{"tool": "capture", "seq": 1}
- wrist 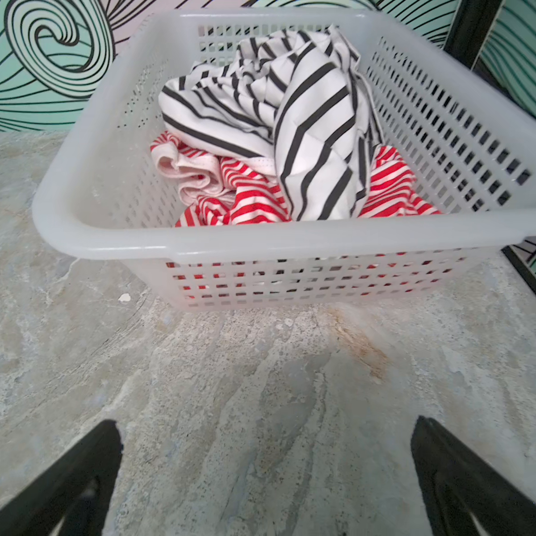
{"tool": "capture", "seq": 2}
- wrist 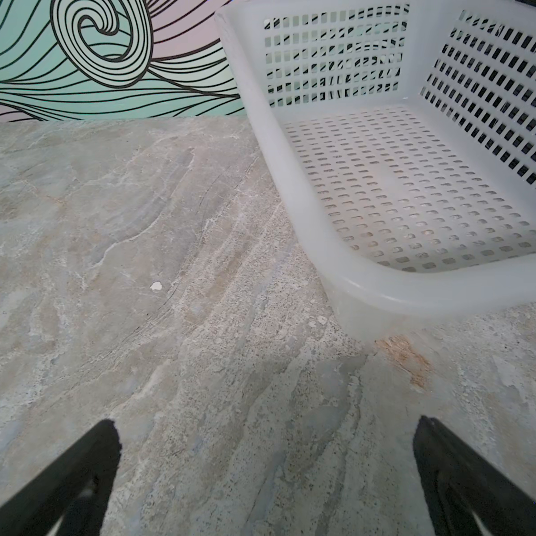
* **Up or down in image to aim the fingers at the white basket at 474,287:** up
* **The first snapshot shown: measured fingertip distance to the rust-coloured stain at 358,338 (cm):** 13
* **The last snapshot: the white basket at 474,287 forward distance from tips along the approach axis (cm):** 2
